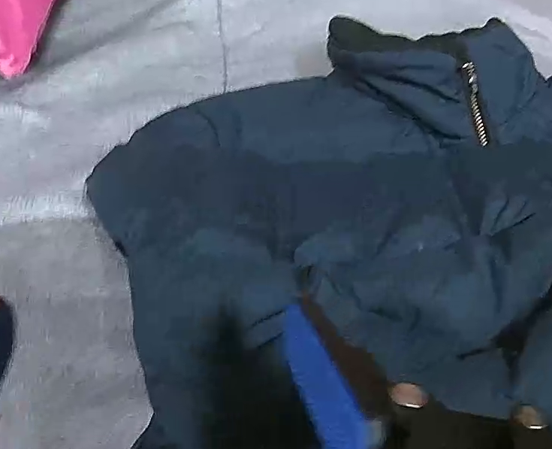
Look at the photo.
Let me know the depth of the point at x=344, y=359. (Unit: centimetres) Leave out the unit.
9.1
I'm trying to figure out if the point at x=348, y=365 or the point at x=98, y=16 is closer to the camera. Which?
point at x=348, y=365
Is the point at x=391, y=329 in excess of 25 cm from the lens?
No.
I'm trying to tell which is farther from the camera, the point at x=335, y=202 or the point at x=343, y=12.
point at x=343, y=12
